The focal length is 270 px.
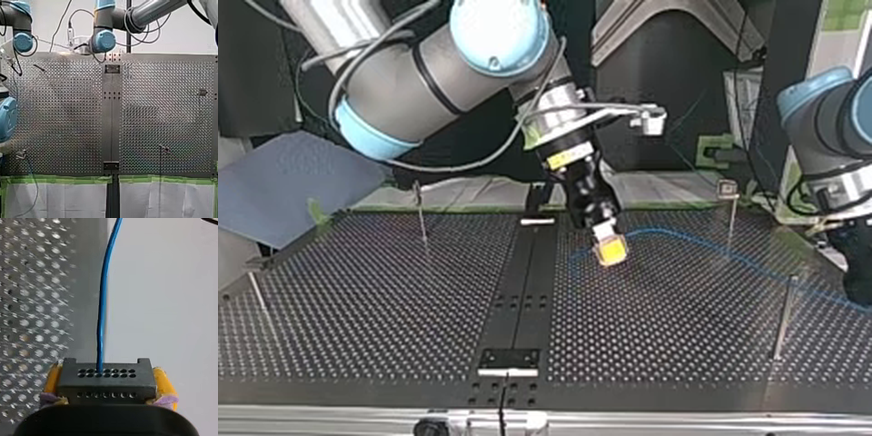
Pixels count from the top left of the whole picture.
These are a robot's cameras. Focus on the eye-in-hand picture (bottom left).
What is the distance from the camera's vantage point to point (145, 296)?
40.7 cm

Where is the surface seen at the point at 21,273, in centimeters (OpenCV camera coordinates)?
(-11.8, -7.3, 36.8)

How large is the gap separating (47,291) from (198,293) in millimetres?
227

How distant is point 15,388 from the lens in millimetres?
364

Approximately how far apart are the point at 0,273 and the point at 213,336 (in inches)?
12.82

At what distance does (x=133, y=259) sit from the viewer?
403 millimetres

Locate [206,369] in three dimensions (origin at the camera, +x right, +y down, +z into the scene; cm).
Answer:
(15.1, 6.6, 42.6)

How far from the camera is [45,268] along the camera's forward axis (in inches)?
14.77

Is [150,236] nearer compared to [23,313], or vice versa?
[23,313]

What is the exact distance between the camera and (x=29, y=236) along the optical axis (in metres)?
0.371

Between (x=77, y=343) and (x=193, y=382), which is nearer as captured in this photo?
(x=77, y=343)

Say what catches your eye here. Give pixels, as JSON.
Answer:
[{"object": "blue cable", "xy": [104, 300]}, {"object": "connector", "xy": [105, 377]}]

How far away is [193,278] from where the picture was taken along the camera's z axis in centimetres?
42.3

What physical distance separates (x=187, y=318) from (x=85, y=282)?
16.4cm

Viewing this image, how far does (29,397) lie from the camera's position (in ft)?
1.207

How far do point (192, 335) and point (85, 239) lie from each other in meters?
0.213

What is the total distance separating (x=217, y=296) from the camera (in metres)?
0.432
